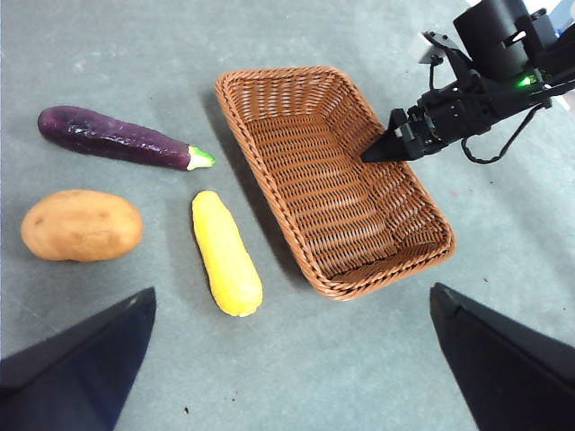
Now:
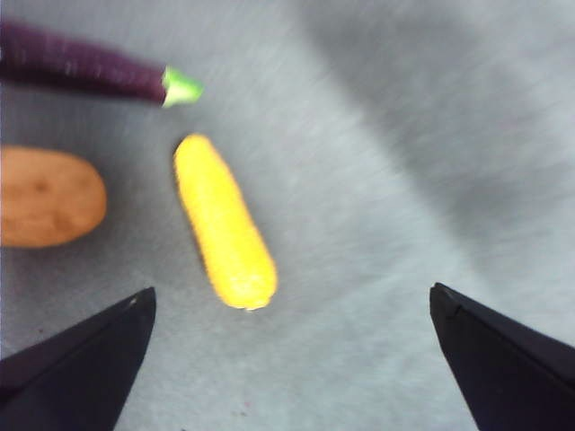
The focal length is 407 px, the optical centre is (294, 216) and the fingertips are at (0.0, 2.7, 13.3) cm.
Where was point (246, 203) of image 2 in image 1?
[242, 241]
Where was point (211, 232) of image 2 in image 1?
[215, 258]
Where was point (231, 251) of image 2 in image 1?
[230, 269]
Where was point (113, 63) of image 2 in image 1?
[154, 138]
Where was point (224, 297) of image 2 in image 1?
[222, 306]
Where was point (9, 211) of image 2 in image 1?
[80, 228]
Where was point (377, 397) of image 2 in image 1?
[342, 397]
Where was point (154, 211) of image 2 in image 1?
[174, 244]
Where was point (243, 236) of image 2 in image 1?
[238, 259]
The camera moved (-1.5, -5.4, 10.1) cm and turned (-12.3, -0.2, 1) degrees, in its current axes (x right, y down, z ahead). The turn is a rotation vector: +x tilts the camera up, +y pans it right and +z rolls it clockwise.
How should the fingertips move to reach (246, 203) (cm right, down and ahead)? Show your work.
Same point in image 1: (242, 241)
Lens distortion: small
Without the rotation = (242, 241) rotated by (12.3, 0.2, -1) degrees = (243, 154)
Shift in y = 154 - 203 = -49 px
Pixels from centre = 154 - 216 = -62 px
Depth = (focal length · move down - pixels from centre · move ahead) / shift = (407 · (-5.4) - (-62) · 10.1) / (-49) = (-2197.8 - (-626.2)) / (-49) = -1571.6 / (-49) = 32.1 cm
Right of the camera = (x - centre x) · depth / focal length = (246 - 294) · 32.1 / 407 = -3.8 cm
Down from the camera = (y - centre y) · depth / focal length = (203 - 216) · 32.1 / 407 = -1.0 cm
Offset = (right, down, depth) - fingertips = (-3.8, -1.0, 32.1) - (0.0, 2.7, 13.3) = (-3.8, -3.7, 18.8) cm
Between the fingers? no
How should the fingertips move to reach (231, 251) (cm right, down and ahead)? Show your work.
Same point in image 1: (230, 269)
Lens distortion: small
Without the rotation = (230, 269) rotated by (12.3, 0.2, -1) degrees = (232, 182)
Shift in y = 182 - 251 = -69 px
Pixels from centre = 182 - 216 = -34 px
Depth = (focal length · move down - pixels from centre · move ahead) / shift = (407 · (-5.4) - (-34) · 10.1) / (-69) = (-2197.8 - (-343.4)) / (-69) = -1854.4 / (-69) = 26.9 cm
Right of the camera = (x - centre x) · depth / focal length = (231 - 294) · 26.9 / 407 = -4.2 cm
Down from the camera = (y - centre y) · depth / focal length = (251 - 216) · 26.9 / 407 = 2.3 cm
Offset = (right, down, depth) - fingertips = (-4.2, 2.3, 26.9) - (0.0, 2.7, 13.3) = (-4.2, -0.4, 13.6) cm
Between the fingers? no
